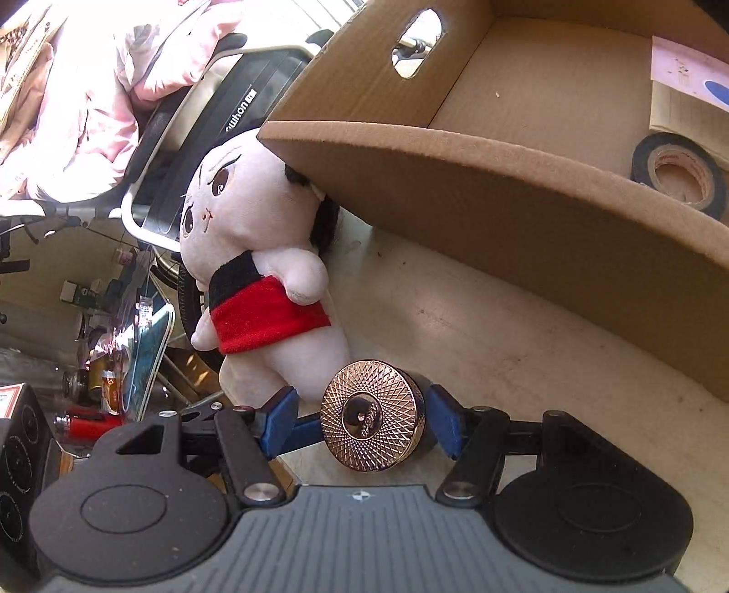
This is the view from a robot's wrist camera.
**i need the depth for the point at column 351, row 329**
0.236 m

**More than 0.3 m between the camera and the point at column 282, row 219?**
No

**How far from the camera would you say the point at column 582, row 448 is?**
0.067 m

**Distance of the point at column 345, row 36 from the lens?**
0.155 m

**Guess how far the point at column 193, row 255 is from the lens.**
0.219 m

